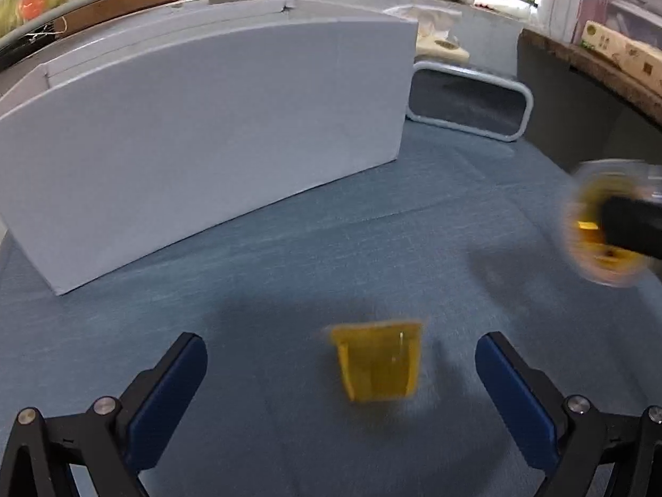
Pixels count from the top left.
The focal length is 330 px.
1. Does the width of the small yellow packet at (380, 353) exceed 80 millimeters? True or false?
false
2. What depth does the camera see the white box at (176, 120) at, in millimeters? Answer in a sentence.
Along the camera's viewing axis, the white box at (176, 120) is 143 millimeters out.
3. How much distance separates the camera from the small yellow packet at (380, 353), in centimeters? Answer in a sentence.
The range from the camera to the small yellow packet at (380, 353) is 12.8 centimeters.
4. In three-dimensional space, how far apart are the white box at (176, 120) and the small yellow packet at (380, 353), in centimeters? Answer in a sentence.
In the real scene, the white box at (176, 120) and the small yellow packet at (380, 353) are separated by 14.7 centimeters, point to point.
